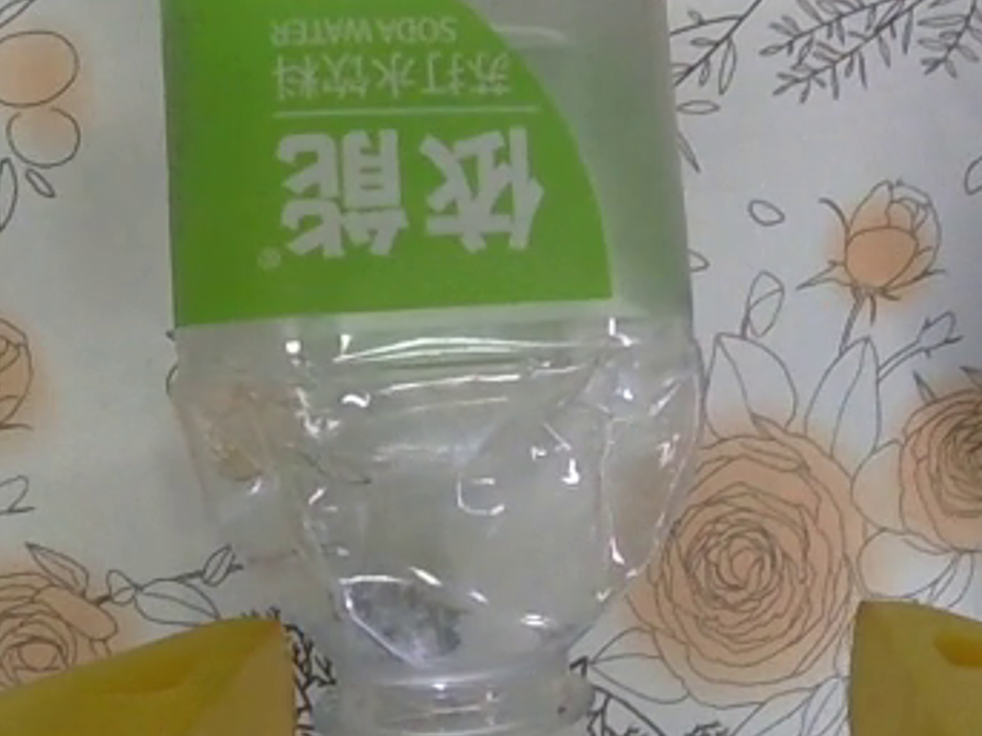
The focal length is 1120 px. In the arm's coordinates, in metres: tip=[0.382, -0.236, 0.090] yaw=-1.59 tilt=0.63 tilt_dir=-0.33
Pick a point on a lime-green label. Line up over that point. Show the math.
Lime-green label: pixel (390, 113)
Where the gripper would land: (521, 624)
Gap right in the image ≈ -0.014 m
Gap up in the image ≈ 0.051 m
Image right, in the arm's axes = (cos(yaw), sin(yaw)) = (cos(-1.59), sin(-1.59)) = (-0.019, -1.000)
Image up, in the arm's axes = (-sin(yaw), cos(yaw)) = (1.000, -0.019)
Move = gap right × image right + gap up × image up = -0.014 × (-0.019, -1.000) + 0.051 × (1.000, -0.019) = (0.051, 0.013) m
Target = tip + move = (0.382, -0.236) + (0.051, 0.013) = (0.433, -0.223) m
Distance to move = √(0.051² + 0.013²) = 0.053 m
Already lined up (within 0.02 m)? 0.053 ≥ 0.02, so no
